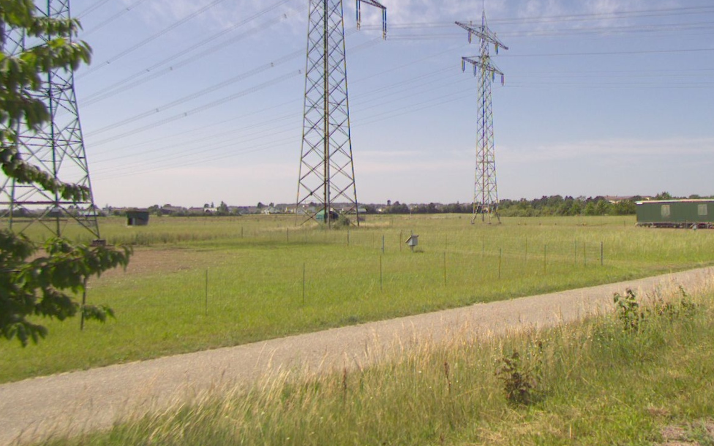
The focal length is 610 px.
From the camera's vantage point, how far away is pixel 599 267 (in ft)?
76.6

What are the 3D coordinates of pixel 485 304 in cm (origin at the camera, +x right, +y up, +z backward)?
(323, -198, -1517)

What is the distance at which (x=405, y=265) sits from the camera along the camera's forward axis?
25.1 m

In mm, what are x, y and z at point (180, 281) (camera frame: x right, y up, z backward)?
(-5714, -1827, -20271)

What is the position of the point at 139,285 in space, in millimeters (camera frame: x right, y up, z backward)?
(-6915, -1905, -19899)

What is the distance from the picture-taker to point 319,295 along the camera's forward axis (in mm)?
16457

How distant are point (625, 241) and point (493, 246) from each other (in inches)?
352

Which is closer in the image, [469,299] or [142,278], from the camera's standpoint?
[469,299]

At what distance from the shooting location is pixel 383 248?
35.5m

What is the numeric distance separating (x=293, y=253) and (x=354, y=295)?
16.6 m

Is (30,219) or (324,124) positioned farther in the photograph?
(324,124)

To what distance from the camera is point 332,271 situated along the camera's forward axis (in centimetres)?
2298

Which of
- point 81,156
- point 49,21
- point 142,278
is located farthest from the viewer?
point 81,156

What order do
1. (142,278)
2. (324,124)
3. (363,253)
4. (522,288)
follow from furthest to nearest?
(324,124), (363,253), (142,278), (522,288)

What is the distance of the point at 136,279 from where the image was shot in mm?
21511

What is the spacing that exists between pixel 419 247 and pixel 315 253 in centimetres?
747

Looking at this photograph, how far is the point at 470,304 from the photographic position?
15295mm

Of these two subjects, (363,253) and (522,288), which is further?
(363,253)

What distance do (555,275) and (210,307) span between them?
39.6 feet

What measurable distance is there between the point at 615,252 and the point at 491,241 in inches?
418

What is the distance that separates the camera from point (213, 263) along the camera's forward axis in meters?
28.0

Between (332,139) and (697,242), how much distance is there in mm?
37811

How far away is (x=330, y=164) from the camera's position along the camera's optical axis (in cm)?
6828
